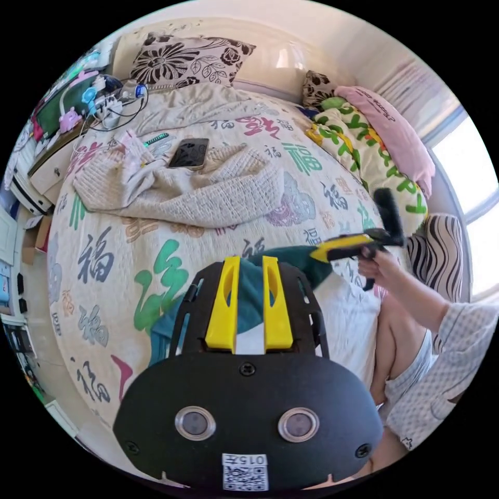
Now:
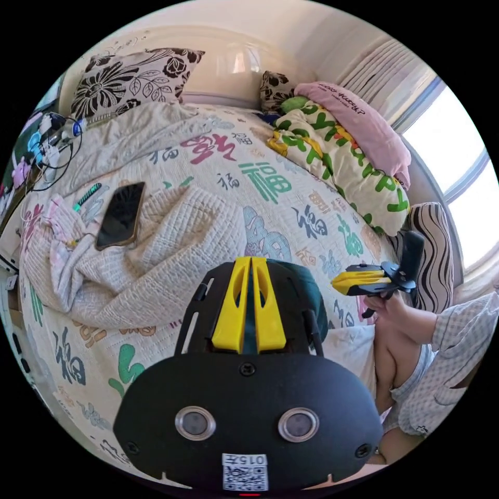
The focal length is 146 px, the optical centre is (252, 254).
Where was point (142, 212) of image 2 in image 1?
[207, 156]
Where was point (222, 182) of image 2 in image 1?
[268, 152]
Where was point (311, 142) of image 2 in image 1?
[343, 137]
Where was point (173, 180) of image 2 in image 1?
[230, 142]
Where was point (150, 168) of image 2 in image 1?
[212, 131]
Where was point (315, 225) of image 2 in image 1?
[338, 200]
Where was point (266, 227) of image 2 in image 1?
[299, 188]
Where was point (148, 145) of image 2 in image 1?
[210, 115]
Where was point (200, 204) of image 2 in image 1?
[256, 155]
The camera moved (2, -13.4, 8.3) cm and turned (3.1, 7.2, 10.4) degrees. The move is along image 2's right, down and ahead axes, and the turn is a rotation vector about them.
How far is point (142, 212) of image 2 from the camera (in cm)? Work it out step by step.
In image 1: (207, 156)
Lens distortion: too large to triangulate
Depth ≈ 24.7 cm
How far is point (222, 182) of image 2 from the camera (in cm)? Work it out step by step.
In image 1: (268, 152)
Lens distortion: too large to triangulate
Depth ≈ 36.7 cm
